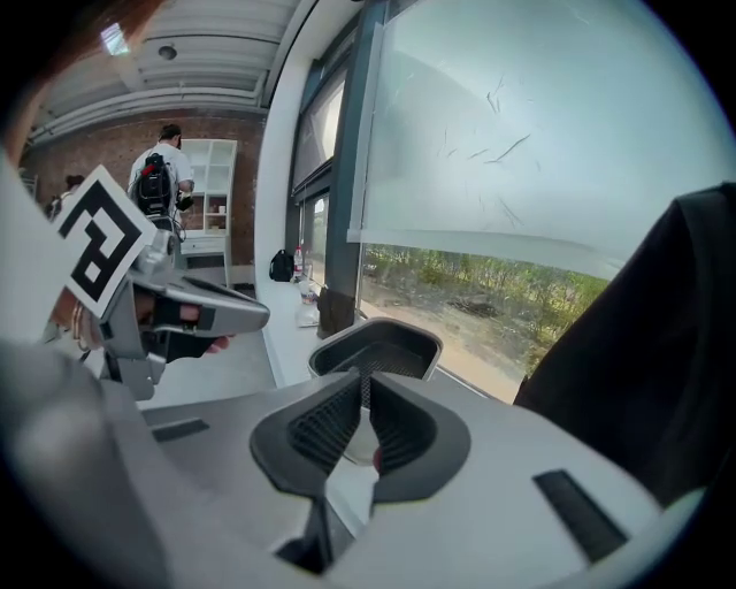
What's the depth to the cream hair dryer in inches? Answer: Not in the image
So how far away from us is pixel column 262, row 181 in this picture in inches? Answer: 41.8
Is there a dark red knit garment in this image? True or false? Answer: False
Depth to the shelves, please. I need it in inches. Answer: 57.0
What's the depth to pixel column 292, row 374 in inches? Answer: 16.9
